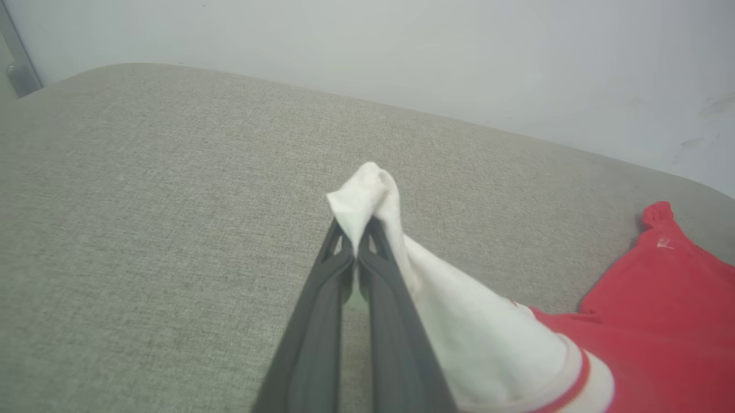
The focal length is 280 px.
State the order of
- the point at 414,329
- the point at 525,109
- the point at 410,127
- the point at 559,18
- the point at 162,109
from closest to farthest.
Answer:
the point at 414,329 → the point at 162,109 → the point at 410,127 → the point at 559,18 → the point at 525,109

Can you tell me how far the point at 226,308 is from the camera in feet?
0.490

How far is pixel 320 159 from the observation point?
25.5 cm

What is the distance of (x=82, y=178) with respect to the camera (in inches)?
7.59

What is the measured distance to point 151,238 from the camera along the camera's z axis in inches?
6.62

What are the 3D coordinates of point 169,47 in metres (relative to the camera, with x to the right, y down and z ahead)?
(-0.374, -0.290, 0.522)

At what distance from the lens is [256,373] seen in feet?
0.436

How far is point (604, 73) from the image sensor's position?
518 mm

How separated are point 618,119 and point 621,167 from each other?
0.263 metres

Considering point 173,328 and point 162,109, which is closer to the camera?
point 173,328

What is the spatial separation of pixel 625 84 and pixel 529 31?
0.241 meters

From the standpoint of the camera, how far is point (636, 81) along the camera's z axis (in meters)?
0.523

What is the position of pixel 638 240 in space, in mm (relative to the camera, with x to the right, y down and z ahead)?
(263, 40, 257)

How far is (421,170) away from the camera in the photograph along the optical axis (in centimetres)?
27.3

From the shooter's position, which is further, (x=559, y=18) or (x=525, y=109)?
(x=525, y=109)

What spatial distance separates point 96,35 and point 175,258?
0.642m

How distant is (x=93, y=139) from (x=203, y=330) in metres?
0.205

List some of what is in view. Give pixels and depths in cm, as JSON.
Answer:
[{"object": "pale wall", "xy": [401, 57], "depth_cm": 51.9}]
